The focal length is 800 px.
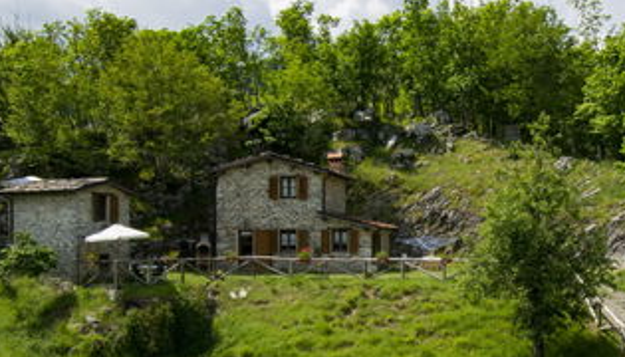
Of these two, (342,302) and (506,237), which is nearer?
(506,237)

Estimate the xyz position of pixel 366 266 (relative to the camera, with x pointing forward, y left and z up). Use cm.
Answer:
(4118, -280, -456)

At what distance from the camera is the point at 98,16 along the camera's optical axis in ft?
217

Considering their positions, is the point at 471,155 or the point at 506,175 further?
the point at 471,155

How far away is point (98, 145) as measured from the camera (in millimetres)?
57862

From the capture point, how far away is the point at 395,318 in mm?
33165

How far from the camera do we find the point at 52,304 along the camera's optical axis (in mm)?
35192

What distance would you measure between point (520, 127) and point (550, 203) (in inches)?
1741

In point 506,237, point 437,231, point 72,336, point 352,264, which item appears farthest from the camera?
point 437,231

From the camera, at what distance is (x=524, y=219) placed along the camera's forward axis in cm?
2721

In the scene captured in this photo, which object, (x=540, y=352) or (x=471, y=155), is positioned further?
(x=471, y=155)

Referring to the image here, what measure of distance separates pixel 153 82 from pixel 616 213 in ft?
102

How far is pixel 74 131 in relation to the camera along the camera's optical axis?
56.3 m

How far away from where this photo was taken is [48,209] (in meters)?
41.2

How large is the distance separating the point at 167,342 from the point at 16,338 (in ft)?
18.1

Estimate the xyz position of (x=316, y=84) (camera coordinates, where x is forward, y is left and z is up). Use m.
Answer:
(64.36, -0.52, 7.29)

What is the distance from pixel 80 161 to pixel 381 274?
25194 mm

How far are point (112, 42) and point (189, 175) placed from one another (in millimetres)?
14420

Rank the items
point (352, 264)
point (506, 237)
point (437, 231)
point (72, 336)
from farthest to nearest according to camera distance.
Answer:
point (437, 231) > point (352, 264) > point (72, 336) > point (506, 237)

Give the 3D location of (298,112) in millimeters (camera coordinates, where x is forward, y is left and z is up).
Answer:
(61860, 839, 4909)

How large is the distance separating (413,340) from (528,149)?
873cm

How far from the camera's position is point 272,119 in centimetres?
6083

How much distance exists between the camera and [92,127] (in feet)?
193
